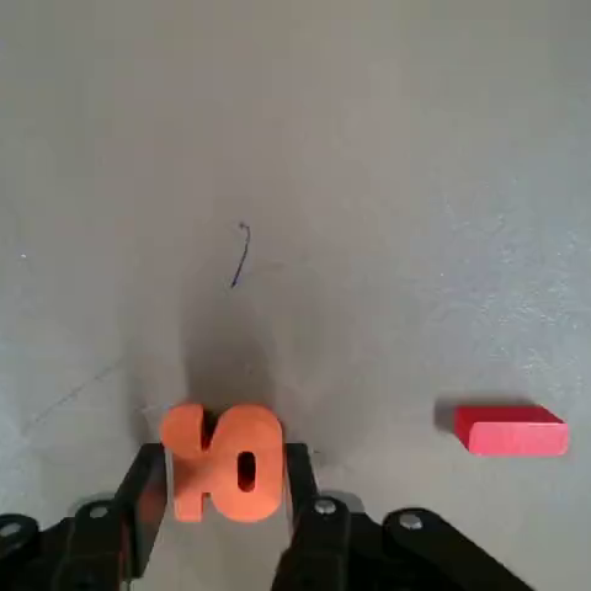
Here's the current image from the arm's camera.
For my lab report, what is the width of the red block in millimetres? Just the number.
16
